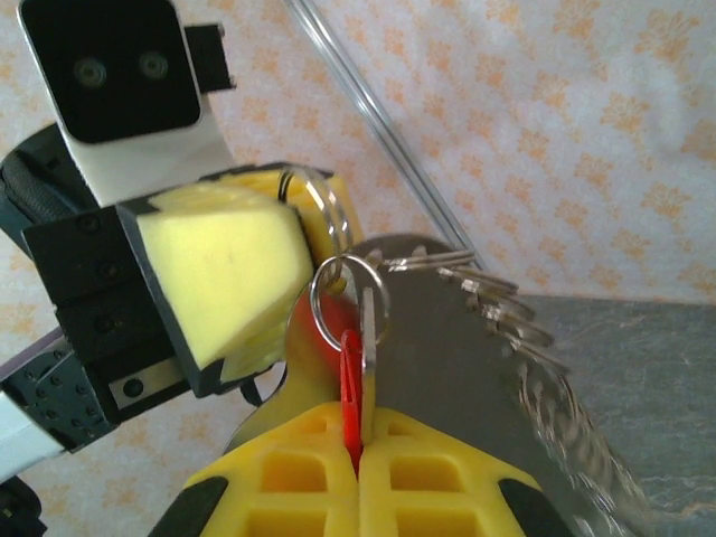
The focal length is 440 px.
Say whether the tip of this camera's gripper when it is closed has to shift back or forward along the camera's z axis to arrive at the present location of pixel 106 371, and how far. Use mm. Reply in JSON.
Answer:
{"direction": "forward", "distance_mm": 48}

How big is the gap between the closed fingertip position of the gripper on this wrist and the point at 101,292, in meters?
0.10

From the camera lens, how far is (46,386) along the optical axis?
226 millimetres

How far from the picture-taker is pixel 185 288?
92mm

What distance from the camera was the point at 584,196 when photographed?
2.061 ft

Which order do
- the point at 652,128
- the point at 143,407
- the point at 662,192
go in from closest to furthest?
the point at 143,407 < the point at 652,128 < the point at 662,192

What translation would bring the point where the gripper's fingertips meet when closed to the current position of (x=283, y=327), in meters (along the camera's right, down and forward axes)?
(-0.017, -0.022, 0.000)

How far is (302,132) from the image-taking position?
816 millimetres

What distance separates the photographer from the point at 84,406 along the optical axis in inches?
9.01

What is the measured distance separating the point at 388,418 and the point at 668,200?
1.959ft

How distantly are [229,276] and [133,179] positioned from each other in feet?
0.28

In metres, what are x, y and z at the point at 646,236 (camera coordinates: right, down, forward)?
(0.388, -0.039, 0.593)

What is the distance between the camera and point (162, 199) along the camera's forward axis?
115 millimetres

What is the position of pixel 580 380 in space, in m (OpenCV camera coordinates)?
(0.301, 0.161, 0.602)

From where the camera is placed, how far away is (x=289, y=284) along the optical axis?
85mm

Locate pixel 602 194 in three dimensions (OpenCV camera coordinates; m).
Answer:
(0.333, -0.098, 0.604)

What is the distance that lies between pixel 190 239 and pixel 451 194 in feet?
2.68

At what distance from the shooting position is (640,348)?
58.4cm

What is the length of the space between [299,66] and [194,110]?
73.6cm

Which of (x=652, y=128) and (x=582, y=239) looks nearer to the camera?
(x=652, y=128)

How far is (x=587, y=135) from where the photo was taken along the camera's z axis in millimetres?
563

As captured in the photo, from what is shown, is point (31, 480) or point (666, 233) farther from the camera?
point (31, 480)

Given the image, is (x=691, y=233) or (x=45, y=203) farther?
(x=691, y=233)

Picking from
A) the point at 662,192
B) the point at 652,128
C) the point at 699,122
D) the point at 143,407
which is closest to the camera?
the point at 143,407

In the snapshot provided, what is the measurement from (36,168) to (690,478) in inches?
22.45

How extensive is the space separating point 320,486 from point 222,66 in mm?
142

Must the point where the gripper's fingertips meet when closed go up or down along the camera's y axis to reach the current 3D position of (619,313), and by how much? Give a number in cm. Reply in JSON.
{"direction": "down", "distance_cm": 4.0}
